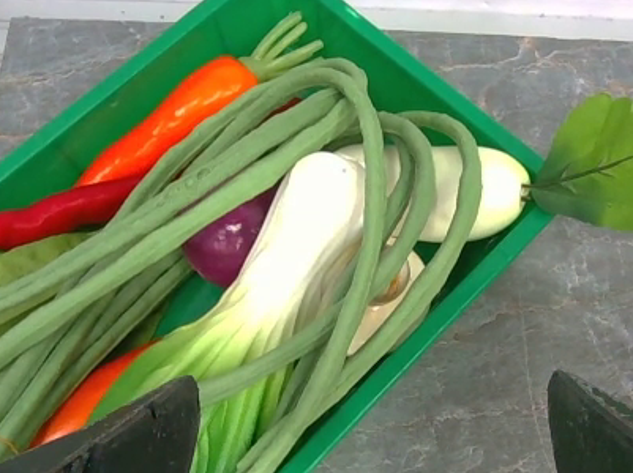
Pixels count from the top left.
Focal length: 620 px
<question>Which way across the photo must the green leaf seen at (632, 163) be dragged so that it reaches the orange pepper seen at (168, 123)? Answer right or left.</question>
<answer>left</answer>
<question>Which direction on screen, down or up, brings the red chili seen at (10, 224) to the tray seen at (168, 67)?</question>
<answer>up</answer>
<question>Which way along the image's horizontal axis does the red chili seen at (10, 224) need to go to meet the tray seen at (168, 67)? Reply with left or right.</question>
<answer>right</answer>
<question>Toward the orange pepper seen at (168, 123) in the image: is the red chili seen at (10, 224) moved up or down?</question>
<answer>up</answer>
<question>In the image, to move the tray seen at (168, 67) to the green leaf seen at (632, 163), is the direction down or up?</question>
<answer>down</answer>
